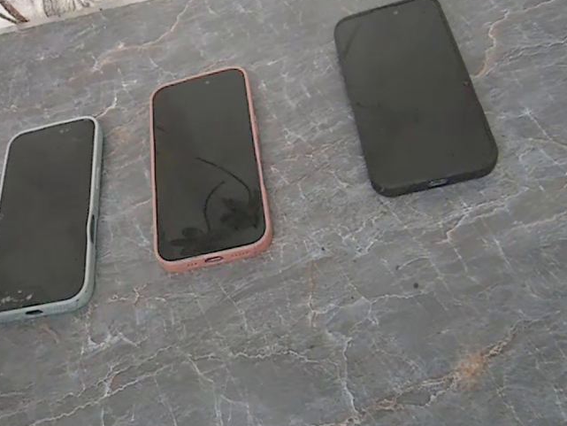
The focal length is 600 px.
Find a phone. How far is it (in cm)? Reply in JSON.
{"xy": [425, 134], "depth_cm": 37.0}
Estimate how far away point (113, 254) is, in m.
0.395
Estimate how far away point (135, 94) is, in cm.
46.6
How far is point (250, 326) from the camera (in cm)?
34.4
